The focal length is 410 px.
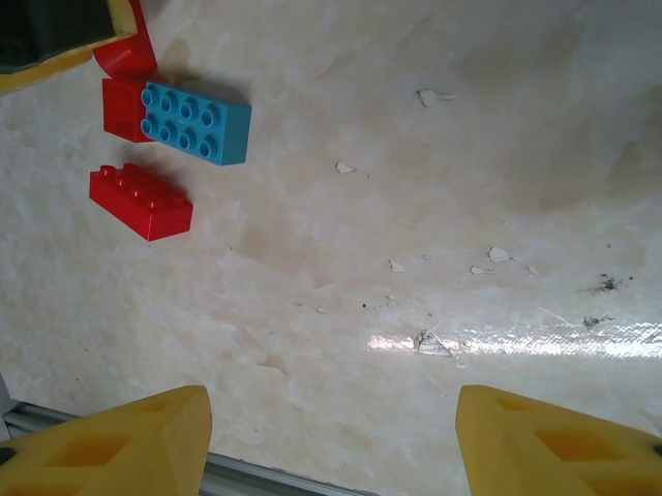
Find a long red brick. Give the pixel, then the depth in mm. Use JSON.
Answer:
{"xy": [140, 202], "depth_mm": 247}

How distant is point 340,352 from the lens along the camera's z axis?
0.761ft

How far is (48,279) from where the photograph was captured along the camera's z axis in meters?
0.409

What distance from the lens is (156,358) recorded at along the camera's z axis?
0.338 m

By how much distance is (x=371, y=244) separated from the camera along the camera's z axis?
20.3 centimetres

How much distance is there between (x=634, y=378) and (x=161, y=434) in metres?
0.173

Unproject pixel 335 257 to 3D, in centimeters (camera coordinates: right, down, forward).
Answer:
(0.2, 0.3, 21.7)

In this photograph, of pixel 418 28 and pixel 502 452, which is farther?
pixel 418 28

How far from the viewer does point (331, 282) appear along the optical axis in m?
0.222

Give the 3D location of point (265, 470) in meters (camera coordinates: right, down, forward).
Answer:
(-0.049, 0.164, 0.302)

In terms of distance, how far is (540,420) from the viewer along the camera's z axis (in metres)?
0.072

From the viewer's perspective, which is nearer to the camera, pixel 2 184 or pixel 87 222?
pixel 87 222

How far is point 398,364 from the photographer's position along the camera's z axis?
21.3 cm

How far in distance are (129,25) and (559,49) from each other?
20.1 centimetres

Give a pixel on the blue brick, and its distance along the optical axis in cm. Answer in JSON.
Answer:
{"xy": [194, 123], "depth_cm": 21.8}

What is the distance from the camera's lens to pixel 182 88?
9.29 inches

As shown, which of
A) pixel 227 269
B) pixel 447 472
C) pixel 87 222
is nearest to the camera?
pixel 447 472

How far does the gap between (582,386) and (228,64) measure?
23.2cm

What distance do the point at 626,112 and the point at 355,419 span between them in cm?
19.8
